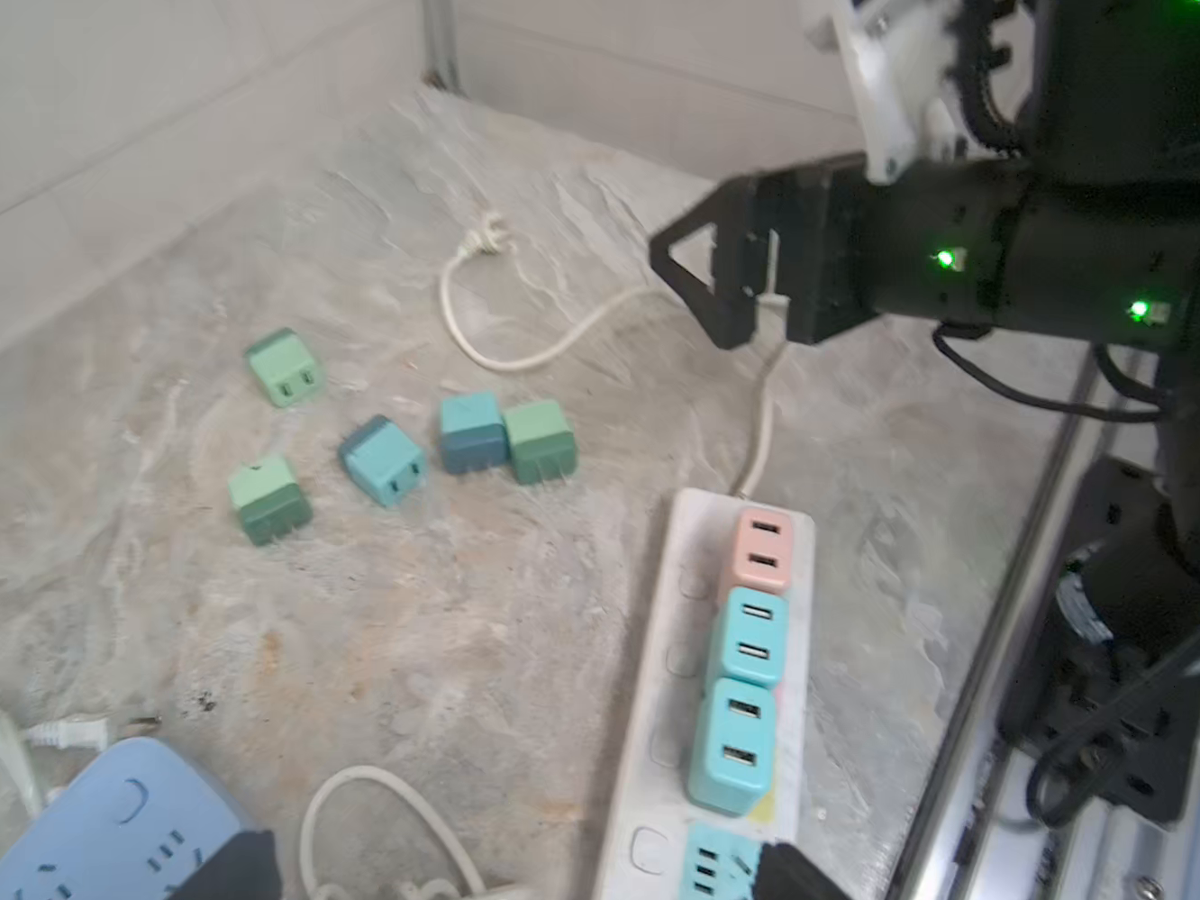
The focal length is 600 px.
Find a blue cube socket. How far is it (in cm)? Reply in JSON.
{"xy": [101, 857], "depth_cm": 27.2}
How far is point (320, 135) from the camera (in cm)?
68.5
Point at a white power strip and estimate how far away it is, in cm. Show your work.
Position in the image: (653, 688)
Edge pixels: (621, 752), (804, 781)
Size in the image = sqrt((804 - 621)^2 + (781 - 752)^2) = 185 px
True size: about 8.3 cm
Depth = focal length * true size / size in the image = 600 * 8.3 / 185 = 26.9 cm
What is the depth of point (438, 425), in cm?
43.8
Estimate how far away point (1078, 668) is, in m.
0.309
